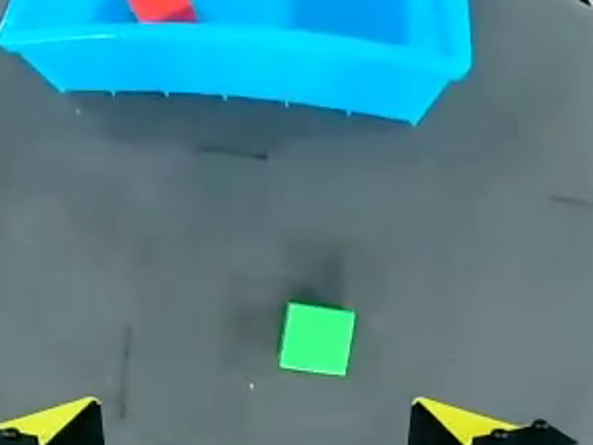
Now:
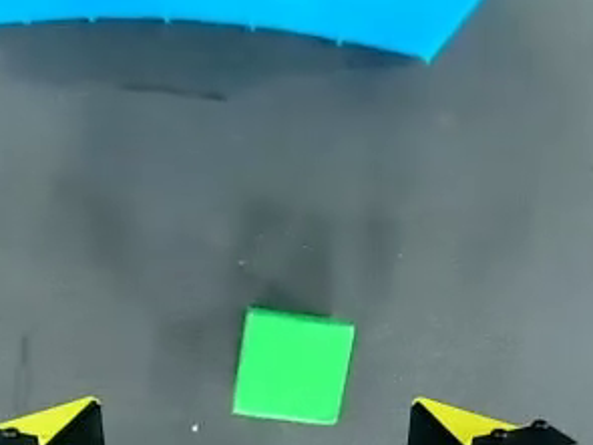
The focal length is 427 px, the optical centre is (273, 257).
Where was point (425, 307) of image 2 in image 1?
[407, 302]
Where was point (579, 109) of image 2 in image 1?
[539, 150]
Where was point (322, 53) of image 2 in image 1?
[336, 120]
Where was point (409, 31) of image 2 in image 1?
[397, 107]
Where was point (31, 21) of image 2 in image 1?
[114, 89]
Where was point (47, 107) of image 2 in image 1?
[137, 161]
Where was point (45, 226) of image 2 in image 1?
[142, 248]
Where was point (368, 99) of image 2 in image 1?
[369, 157]
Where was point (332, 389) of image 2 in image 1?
[341, 353]
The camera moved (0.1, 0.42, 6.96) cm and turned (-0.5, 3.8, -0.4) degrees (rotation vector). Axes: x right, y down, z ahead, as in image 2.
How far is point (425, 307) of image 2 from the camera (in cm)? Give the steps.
In image 1: (407, 302)
Lens distortion: too large to triangulate
Depth by eye ≈ 14.1 cm
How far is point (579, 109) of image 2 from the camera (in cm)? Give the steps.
In image 1: (539, 150)
Lens distortion: too large to triangulate
Depth by eye ≈ 15.3 cm
